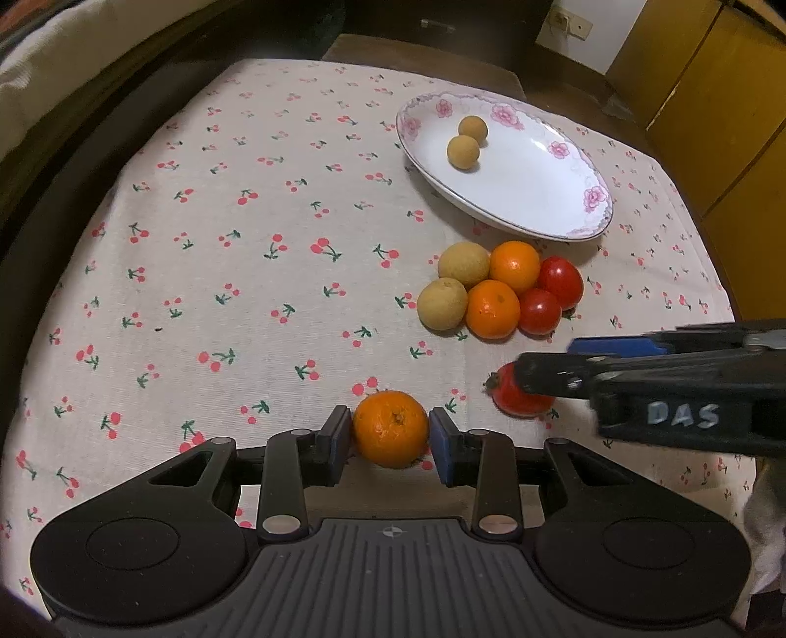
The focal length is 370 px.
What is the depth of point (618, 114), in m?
1.021
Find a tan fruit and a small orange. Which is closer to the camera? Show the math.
Tan fruit: pixel (443, 300), depth ~ 19.3 cm
Small orange: pixel (388, 421), depth ~ 14.7 cm
Comparison: 14.7 < 19.3
Answer: small orange
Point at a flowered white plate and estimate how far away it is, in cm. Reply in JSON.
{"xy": [533, 182], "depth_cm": 28.8}
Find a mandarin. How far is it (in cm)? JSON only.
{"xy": [514, 264], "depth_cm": 21.1}
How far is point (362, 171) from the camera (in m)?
0.258
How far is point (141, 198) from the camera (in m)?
0.201
